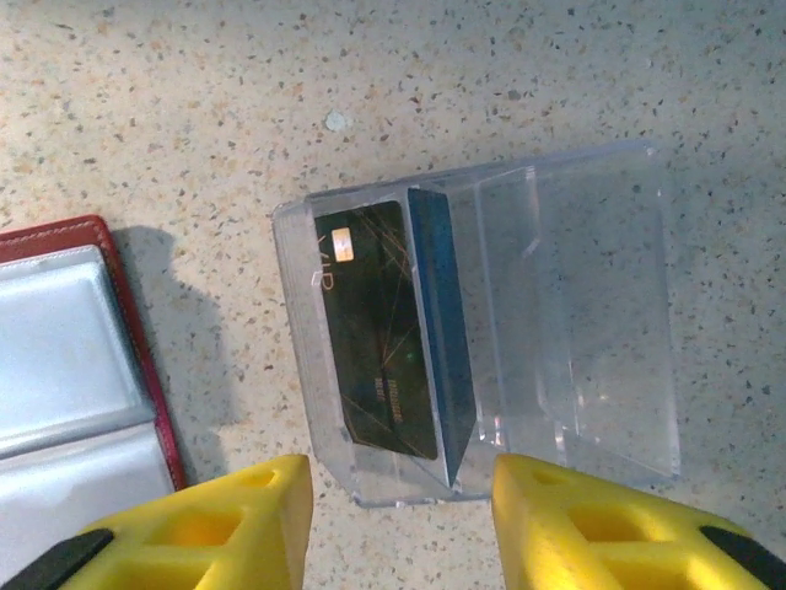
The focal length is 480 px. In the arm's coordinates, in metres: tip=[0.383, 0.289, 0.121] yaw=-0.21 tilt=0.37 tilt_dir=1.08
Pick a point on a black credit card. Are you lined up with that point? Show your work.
Black credit card: at (376, 332)
Where the gripper would land: (378, 381)
Error right in the image ≈ -0.001 m
Error up in the image ≈ 0.017 m
Image right, in the arm's axes = (cos(yaw), sin(yaw)) = (cos(-0.21), sin(-0.21)) = (0.978, -0.208)
Image up, in the arm's axes = (-sin(yaw), cos(yaw)) = (0.208, 0.978)
Move = error right × image right + error up × image up = -0.001 × (0.978, -0.208) + 0.017 × (0.208, 0.978) = (0.003, 0.017) m
New position = tip + move = (0.383, 0.289) + (0.003, 0.017) = (0.386, 0.306) m
Distance to move = √(0.003² + 0.017²) = 0.017 m
Lined up (within 0.02 m)? 0.017 < 0.02, so yes
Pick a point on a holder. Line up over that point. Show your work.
Holder: at (74, 369)
Where the gripper would land: (378, 381)
Error right in the image ≈ -0.113 m
Error up in the image ≈ 0.002 m
Image right, in the arm's axes = (cos(yaw), sin(yaw)) = (cos(-0.21), sin(-0.21)) = (0.978, -0.208)
Image up, in the arm's axes = (-sin(yaw), cos(yaw)) = (0.208, 0.978)
Move = error right × image right + error up × image up = -0.113 × (0.978, -0.208) + 0.002 × (0.208, 0.978) = (-0.110, 0.025) m
New position = tip + move = (0.383, 0.289) + (-0.110, 0.025) = (0.273, 0.314) m
Distance to move = √((-0.110)² + 0.025²) = 0.113 m
Already lined up (within 0.02 m)? 0.113 ≥ 0.02, so no
